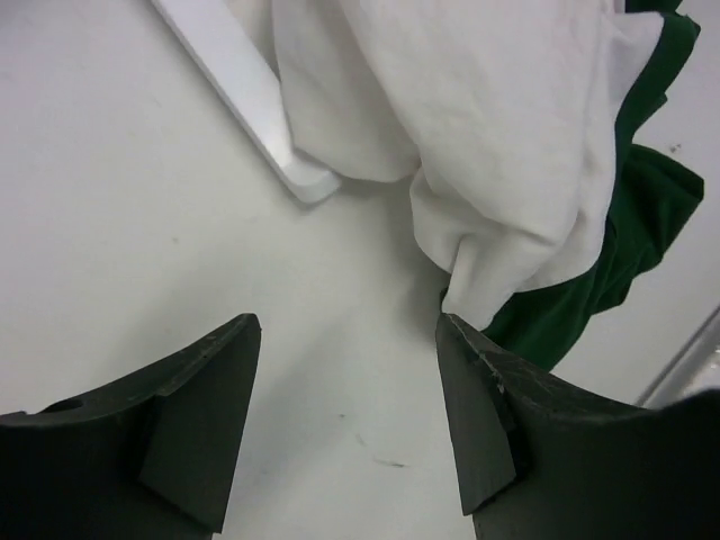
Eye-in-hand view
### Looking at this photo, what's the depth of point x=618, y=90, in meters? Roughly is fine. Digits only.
0.22

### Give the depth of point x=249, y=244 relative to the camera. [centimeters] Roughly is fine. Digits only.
27

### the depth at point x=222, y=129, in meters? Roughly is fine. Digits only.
0.26

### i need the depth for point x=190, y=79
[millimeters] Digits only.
253

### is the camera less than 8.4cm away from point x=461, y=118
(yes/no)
No.

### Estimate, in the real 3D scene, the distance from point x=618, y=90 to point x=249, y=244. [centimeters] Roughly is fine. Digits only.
22

